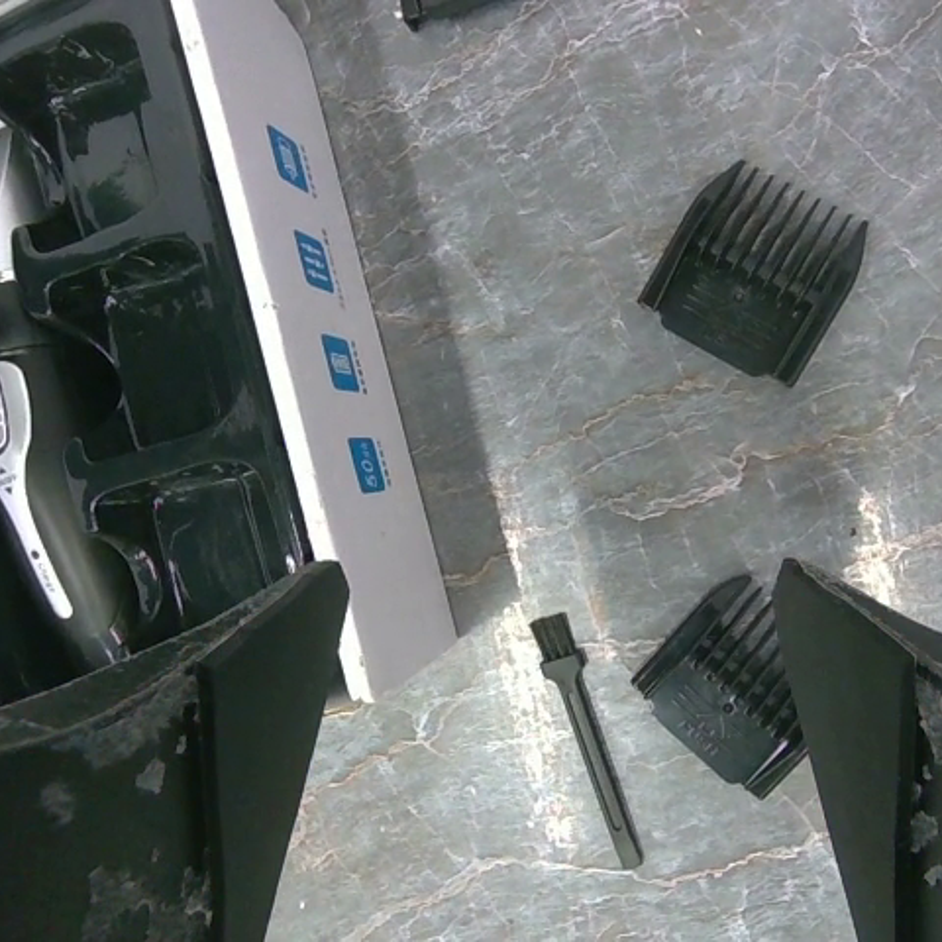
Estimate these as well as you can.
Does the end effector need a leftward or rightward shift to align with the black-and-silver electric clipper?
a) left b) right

a

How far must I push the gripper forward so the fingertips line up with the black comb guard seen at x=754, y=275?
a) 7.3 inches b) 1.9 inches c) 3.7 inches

c

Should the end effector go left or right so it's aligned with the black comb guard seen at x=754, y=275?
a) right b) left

a

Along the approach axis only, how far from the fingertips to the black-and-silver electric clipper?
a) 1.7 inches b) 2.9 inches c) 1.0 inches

b

